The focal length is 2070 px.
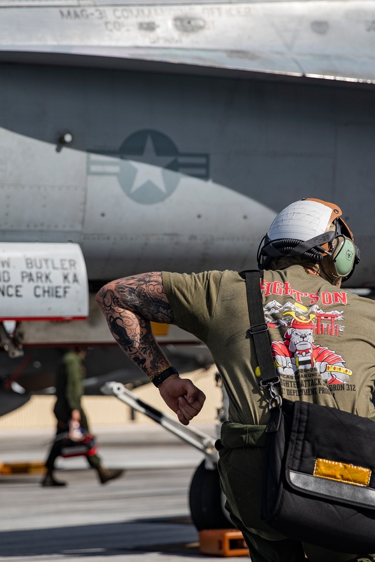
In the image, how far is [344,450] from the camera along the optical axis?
6931 millimetres

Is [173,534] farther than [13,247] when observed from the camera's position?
Yes

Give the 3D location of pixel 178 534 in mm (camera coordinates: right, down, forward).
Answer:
(-77, 2274, 18585)

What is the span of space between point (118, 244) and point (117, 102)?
0.93 m

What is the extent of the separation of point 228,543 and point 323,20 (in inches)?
157

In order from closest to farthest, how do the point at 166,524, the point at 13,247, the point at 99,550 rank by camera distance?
the point at 13,247 < the point at 99,550 < the point at 166,524

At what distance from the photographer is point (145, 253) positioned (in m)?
13.6

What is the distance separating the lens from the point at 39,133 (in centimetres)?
1283

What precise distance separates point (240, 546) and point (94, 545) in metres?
2.21

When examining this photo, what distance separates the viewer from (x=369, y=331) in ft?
24.8

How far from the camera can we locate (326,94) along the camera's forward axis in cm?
1404

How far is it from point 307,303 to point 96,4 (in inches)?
240

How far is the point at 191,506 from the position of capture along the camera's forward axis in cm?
1656

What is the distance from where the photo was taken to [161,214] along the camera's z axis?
13389mm

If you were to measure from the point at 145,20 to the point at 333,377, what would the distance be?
252 inches

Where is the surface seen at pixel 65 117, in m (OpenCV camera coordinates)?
(-0.77, -1.02, 12.95)

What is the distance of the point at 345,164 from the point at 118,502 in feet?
41.3

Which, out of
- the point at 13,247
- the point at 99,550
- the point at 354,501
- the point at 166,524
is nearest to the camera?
the point at 354,501

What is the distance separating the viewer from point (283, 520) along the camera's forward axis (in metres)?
6.73

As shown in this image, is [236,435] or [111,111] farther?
[111,111]

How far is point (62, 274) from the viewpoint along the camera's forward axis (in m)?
12.8

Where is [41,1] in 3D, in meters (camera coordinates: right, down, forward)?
(-0.93, -1.77, 13.12)

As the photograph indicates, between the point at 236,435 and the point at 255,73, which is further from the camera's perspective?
the point at 255,73
